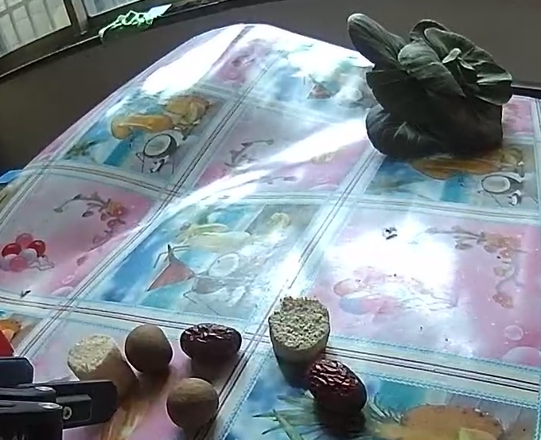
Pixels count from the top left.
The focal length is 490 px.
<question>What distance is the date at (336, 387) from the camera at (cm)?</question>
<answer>The date at (336, 387) has a depth from the camera of 18.7 cm.</answer>
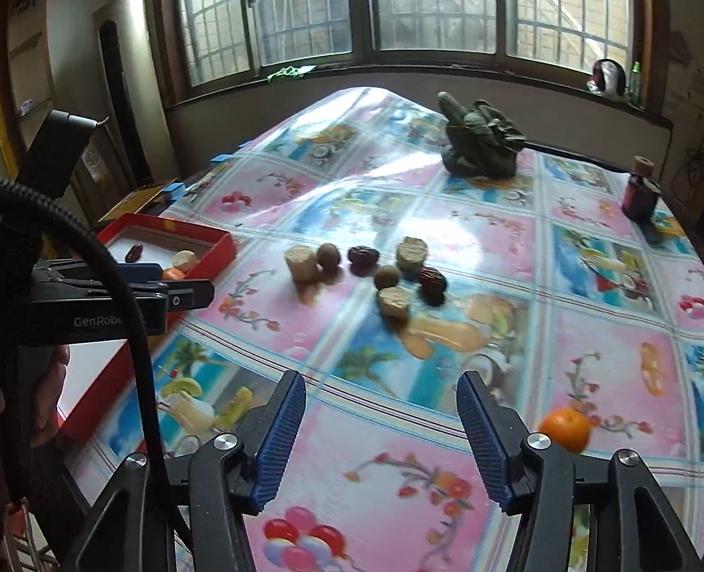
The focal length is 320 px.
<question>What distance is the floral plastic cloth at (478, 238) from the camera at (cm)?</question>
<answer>The floral plastic cloth at (478, 238) has a depth from the camera of 31.8 cm.</answer>
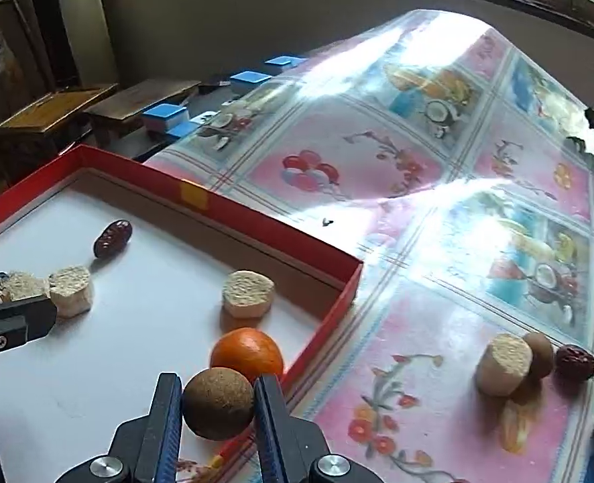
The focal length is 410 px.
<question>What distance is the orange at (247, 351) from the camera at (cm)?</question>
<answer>The orange at (247, 351) has a depth from the camera of 17.2 cm.</answer>
